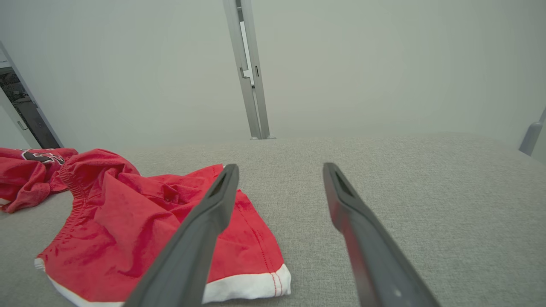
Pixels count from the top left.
* **true distance the garment at <141, 212> to the surface at <315, 198>:** 0.21 meters
* **Distance (the surface at <287, 179>, the surface at <418, 257>):** 0.19 meters
* **depth to the surface at <310, 215>:** 0.26 meters
* **measured depth of the garment at <141, 212>:** 0.23 meters
* **3D dist the surface at <310, 215> to the surface at <313, 32>:** 0.60 meters
* **nearer of the surface at <287, 179> and the surface at <137, 135>:** the surface at <287, 179>
